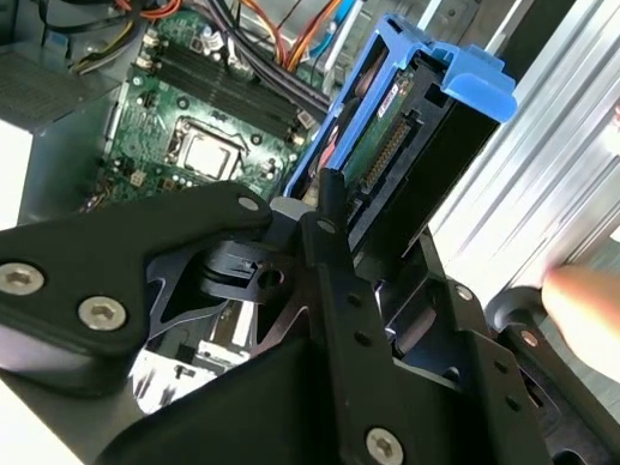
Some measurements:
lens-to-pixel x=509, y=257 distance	53.0 centimeters
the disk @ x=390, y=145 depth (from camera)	13.4 centimeters
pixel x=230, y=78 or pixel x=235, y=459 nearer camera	pixel x=235, y=459
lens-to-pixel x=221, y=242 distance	10.3 centimeters
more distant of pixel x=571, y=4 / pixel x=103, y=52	pixel x=103, y=52
